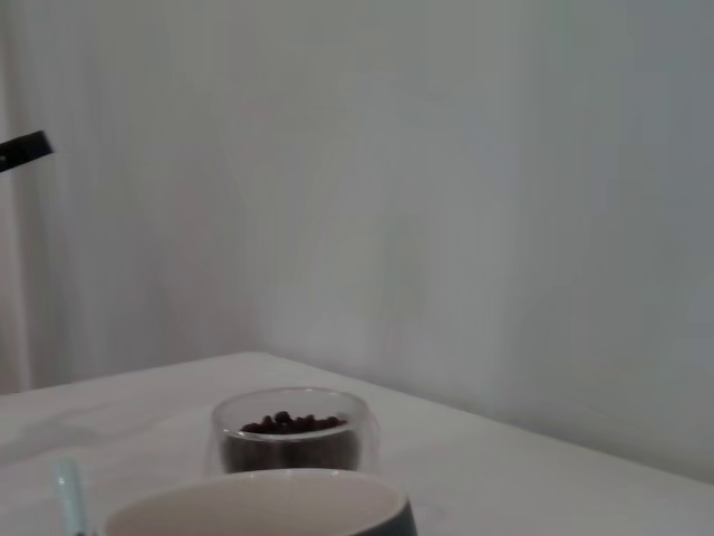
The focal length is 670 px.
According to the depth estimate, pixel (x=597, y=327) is 502 mm from the camera.
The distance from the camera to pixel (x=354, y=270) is 687 mm.
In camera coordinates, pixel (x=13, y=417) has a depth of 612 mm.
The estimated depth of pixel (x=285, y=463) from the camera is 331 mm.
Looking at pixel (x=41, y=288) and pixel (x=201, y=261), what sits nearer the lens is pixel (x=201, y=261).
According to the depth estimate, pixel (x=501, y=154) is 540 mm from the camera.
